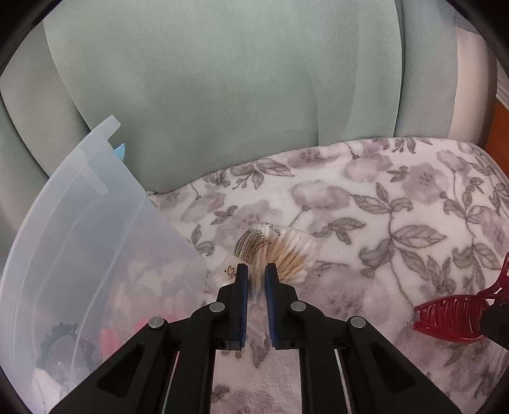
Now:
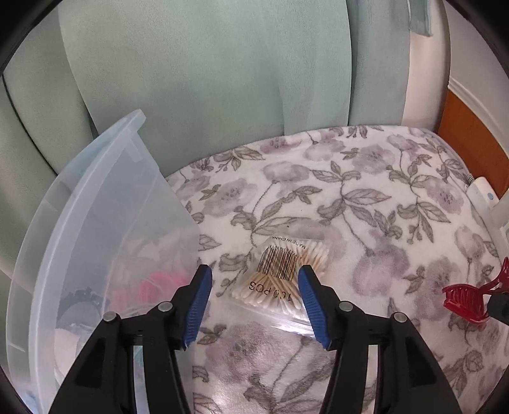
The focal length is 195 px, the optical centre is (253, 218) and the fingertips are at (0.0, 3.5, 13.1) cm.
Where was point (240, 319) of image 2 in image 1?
[247, 384]
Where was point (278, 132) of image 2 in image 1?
[311, 141]
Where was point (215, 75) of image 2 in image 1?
[229, 66]
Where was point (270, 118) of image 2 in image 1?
[301, 123]
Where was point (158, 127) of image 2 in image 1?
[158, 132]
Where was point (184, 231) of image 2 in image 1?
[190, 263]
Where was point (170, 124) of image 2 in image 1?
[175, 130]
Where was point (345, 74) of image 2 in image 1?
[393, 70]
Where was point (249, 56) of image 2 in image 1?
[271, 42]
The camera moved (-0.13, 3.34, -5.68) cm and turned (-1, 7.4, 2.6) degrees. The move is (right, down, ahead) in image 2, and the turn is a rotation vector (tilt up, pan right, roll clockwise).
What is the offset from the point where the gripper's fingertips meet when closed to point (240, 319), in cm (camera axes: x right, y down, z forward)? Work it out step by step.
Match in image 1: (247, 384)
Lens distortion: too large to triangulate
Estimated depth ≈ 16.9 cm
Right of the camera ≈ -1.3 cm
Down from the camera ≈ 9.8 cm
From the fingertips = (right, down, depth) - fingertips = (-1.3, 9.8, 16.9) - (0.0, 3.5, 13.1) = (-1.3, 6.3, 3.8) cm
Would the fingertips close on that exact spot? no
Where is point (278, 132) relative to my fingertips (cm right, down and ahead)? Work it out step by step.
Match in image 1: (311, 141)
Lens distortion: small
With the camera's turn undone = (311, 141) rotated by (1, -7.4, -2.6) degrees = (281, 137)
Shift in y = 137 - 132 = 5 px, too small to triangulate
Estimated depth ≈ 28.8 cm
Right of the camera ≈ 4.0 cm
Down from the camera ≈ -13.6 cm
From the fingertips = (right, down, depth) - fingertips = (4.0, -13.6, 28.8) - (0.0, 3.5, 13.1) = (4.0, -17.1, 15.7) cm
Would the fingertips close on that exact spot? no
